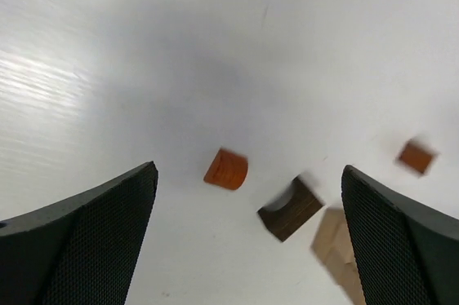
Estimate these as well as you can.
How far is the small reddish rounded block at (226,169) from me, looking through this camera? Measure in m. Estimated at 0.293 m.
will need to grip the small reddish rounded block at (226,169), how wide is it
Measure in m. That'd be about 0.033 m.
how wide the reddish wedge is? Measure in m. 0.037 m or so.
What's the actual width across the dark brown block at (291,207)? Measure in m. I'd put it at 0.039 m.
